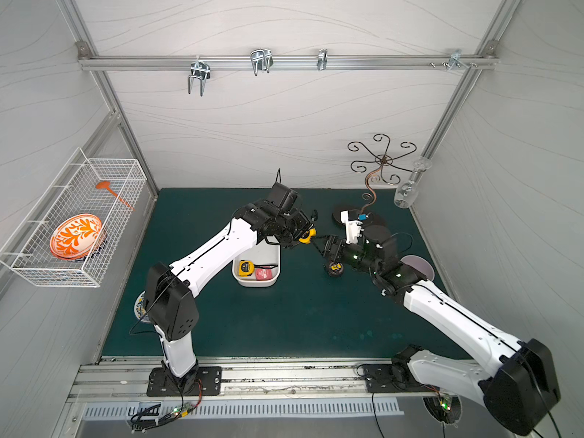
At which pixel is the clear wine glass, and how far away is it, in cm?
(404, 193), 90.2 cm
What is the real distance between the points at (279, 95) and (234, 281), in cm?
65.6
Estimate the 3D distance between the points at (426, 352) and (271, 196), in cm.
53.2
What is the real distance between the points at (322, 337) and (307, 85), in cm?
82.3
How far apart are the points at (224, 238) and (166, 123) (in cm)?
67.9
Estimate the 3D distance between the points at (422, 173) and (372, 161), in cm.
43.4
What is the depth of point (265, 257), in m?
0.997
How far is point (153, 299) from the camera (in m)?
0.482
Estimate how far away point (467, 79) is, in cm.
86.9
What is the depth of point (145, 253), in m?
1.019
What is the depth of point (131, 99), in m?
0.930
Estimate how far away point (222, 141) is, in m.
1.070
